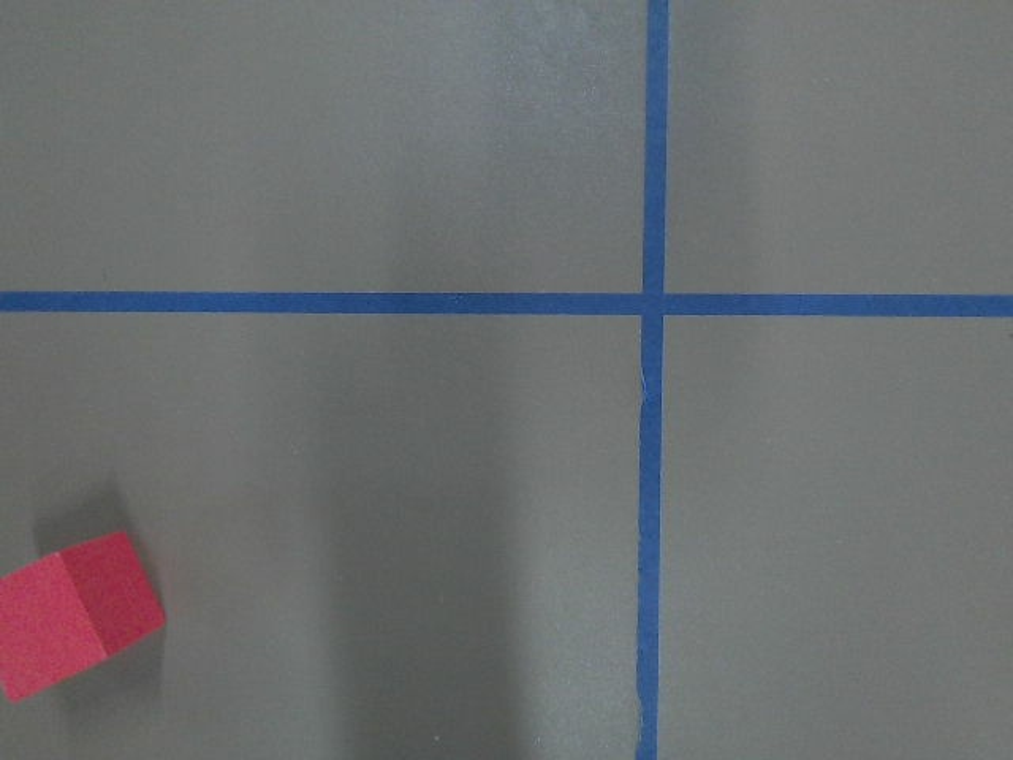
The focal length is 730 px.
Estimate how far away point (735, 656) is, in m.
0.341
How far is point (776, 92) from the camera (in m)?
0.339
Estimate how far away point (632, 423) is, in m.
0.344
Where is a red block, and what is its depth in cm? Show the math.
Pixel: (83, 602)
Endpoints: (41, 559), (90, 665)
Size in the image = √((90 − 41)² + (665 − 559)²) = 117 px
True size ≈ 5.0 cm
Depth = focal length × true size ÷ size in the image = 730 × 5.0 ÷ 117 = 31.2 cm
